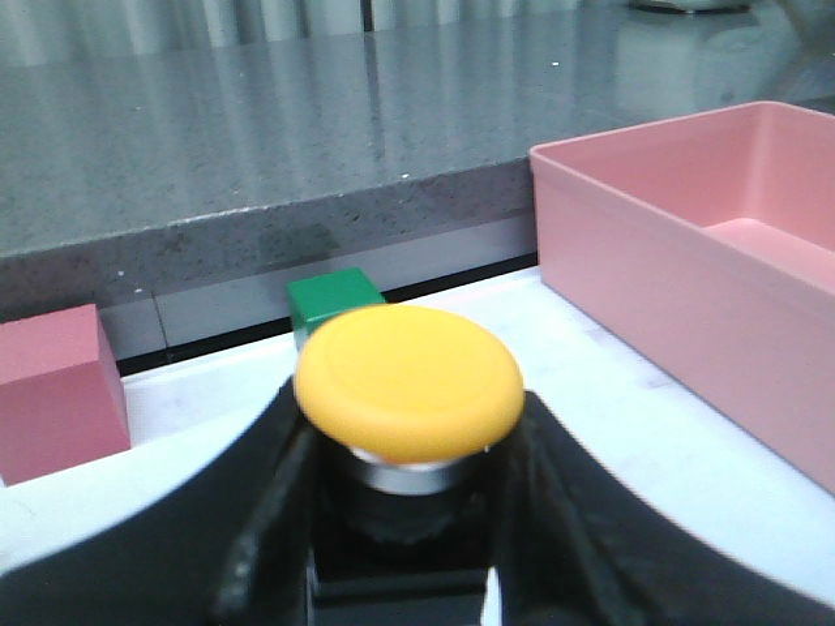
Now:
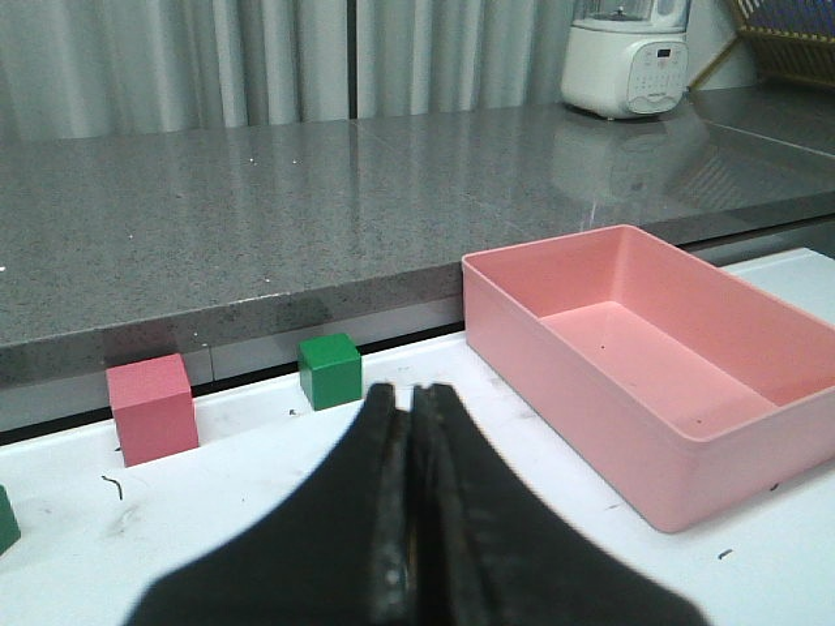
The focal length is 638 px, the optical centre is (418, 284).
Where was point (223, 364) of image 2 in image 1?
[179, 323]
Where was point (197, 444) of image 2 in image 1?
[128, 444]
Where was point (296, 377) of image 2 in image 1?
[290, 339]
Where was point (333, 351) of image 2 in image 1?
[340, 293]
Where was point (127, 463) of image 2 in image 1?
[8, 480]
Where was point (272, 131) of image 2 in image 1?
[267, 46]
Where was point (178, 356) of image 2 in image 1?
[91, 308]
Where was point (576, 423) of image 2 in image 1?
[757, 389]
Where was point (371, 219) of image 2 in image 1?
[392, 119]
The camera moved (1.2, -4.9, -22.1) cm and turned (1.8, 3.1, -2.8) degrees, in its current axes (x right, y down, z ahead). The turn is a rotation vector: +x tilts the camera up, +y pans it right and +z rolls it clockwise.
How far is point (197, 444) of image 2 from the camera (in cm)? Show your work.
In image 1: (128, 444)
Lens distortion: small
Corrected for the turn = (128, 444) rotated by (-1.8, -3.1, 2.8) degrees = (74, 454)
Disparity in x = 74 - 197 = -123 px
Pixels from centre = 74 - 418 = -344 px
Depth = (focal length · move right - pixels from centre · move ahead) / disparity = (638 · 1.2 - (-344) · (-22.1)) / (-123) = (765.6 - 7602.4) / (-123) = -6836.8 / (-123) = 55.6 cm
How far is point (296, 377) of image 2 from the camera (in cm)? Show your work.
In image 1: (290, 339)
Lens distortion: small
Corrected for the turn = (290, 339) rotated by (-1.8, -3.1, 2.8) degrees = (250, 353)
Disparity in x = 250 - 296 = -46 px
Pixels from centre = 250 - 418 = -168 px
Depth = (focal length · move right - pixels from centre · move ahead) / disparity = (638 · 1.2 - (-168) · (-22.1)) / (-46) = (765.6 - 3712.8) / (-46) = -2947.2 / (-46) = 64.1 cm
